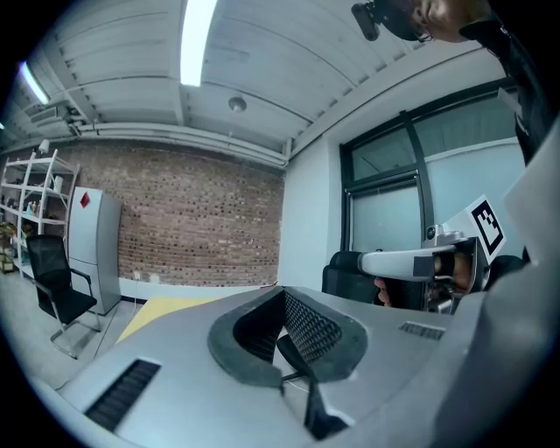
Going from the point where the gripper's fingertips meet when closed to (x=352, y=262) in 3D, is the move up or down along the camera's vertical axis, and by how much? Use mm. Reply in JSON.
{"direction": "down", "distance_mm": 258}

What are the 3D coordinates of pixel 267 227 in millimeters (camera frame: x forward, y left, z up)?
(2280, 248, -83)

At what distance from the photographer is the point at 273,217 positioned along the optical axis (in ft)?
7.693

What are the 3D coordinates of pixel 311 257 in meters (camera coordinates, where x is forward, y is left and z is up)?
(1.589, -0.378, -0.442)

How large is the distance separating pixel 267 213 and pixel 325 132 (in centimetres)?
156.6

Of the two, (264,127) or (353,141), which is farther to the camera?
(264,127)

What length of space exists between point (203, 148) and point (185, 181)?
61.7 centimetres

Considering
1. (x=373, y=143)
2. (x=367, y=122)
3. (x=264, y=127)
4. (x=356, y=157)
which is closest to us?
(x=367, y=122)

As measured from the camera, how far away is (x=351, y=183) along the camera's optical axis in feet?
4.803

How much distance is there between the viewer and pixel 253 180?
2195 mm

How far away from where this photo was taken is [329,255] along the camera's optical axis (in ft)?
4.611

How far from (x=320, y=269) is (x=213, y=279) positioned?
156.7 cm

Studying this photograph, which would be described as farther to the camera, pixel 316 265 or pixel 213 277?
pixel 213 277

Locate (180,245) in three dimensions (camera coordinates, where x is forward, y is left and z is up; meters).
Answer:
(1.613, 1.447, -0.333)

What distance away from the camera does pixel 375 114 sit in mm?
1005

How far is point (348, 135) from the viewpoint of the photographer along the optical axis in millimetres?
1436

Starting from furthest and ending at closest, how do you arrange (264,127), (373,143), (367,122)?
(264,127) > (373,143) > (367,122)

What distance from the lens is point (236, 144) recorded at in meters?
1.741

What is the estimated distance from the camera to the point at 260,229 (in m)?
2.215

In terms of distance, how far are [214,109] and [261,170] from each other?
4.016 feet

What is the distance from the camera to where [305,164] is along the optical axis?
1934 mm

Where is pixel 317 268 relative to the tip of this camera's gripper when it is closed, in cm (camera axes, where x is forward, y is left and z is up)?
(137.0, -41.1, -48.9)

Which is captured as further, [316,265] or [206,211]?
[206,211]

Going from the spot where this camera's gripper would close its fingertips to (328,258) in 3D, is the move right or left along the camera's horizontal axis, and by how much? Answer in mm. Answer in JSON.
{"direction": "right", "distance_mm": 515}

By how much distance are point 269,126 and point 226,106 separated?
705 millimetres

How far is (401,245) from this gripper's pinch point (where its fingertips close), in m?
1.408

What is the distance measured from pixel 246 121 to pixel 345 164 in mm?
1572
